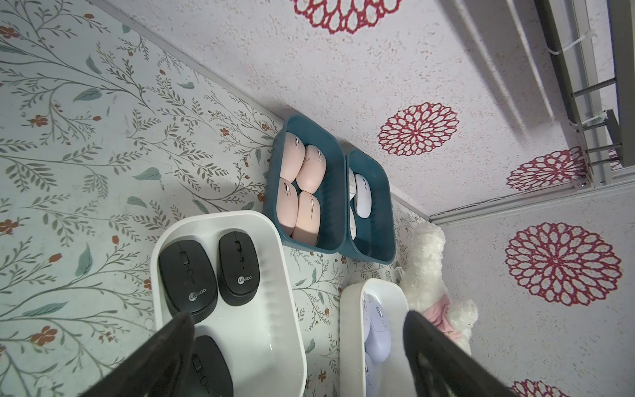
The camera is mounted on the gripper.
To center the white tray at (254, 331) on the tool axis, the gripper moves 7 centimeters to the left and 23 centimeters down.
To grasp the lilac mouse at (378, 342), the jaws have to slide right.
In the left-right direction, the black mouse at (186, 269) is displaced from the claw by 14 centimeters to the left.
The approach-axis offset between the TCP and the white tray at (254, 331) is 15 centimeters.
The z-distance from the camera to the lilac mouse at (378, 342) is 44 centimeters.
Measured along the approach axis, the fingertips are short of the black mouse at (186, 269) by 14 centimeters.
